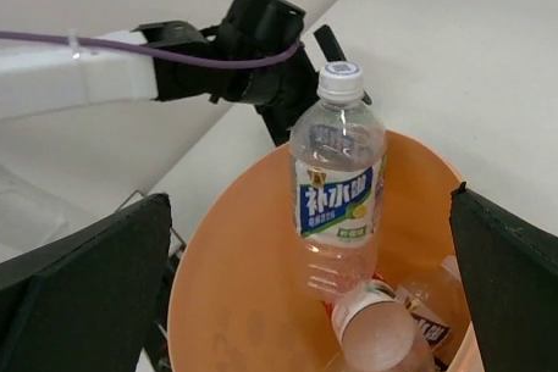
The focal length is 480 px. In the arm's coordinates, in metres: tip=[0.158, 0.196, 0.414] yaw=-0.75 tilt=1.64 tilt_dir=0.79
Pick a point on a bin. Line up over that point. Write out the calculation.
Bin: at (253, 342)
Going straight down, the gripper lands at: (448, 365)
Offset right in the image ~ -0.183 m
Offset up in the image ~ 0.074 m
Image right, in the arm's axes = (cos(yaw), sin(yaw)) = (cos(-0.75), sin(-0.75)) = (0.732, -0.682)
Image up, in the arm's axes = (-sin(yaw), cos(yaw)) = (0.682, 0.732)
Move = offset right * image right + offset up * image up = -0.183 * (0.732, -0.682) + 0.074 * (0.682, 0.732) = (-0.083, 0.179) m
New position = tip + move = (0.158, 0.196) + (-0.083, 0.179) = (0.075, 0.375) m
Distance to move = sqrt((-0.083)**2 + 0.179**2) = 0.197 m
Lined up before moving (within 0.02 m)? 0.197 >= 0.02, so no
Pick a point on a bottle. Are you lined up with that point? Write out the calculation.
Bottle: at (340, 138)
Going straight down, the gripper lands at: (448, 365)
Offset right in the image ~ -0.037 m
Offset up in the image ~ 0.142 m
Image right, in the arm's axes = (cos(yaw), sin(yaw)) = (cos(-0.75), sin(-0.75)) = (0.732, -0.682)
Image up, in the arm's axes = (-sin(yaw), cos(yaw)) = (0.682, 0.732)
Move = offset right * image right + offset up * image up = -0.037 * (0.732, -0.682) + 0.142 * (0.682, 0.732) = (0.070, 0.129) m
New position = tip + move = (0.158, 0.196) + (0.070, 0.129) = (0.228, 0.325) m
Distance to move = sqrt(0.070**2 + 0.129**2) = 0.147 m
Lined up (within 0.02 m)? 0.147 >= 0.02, so no
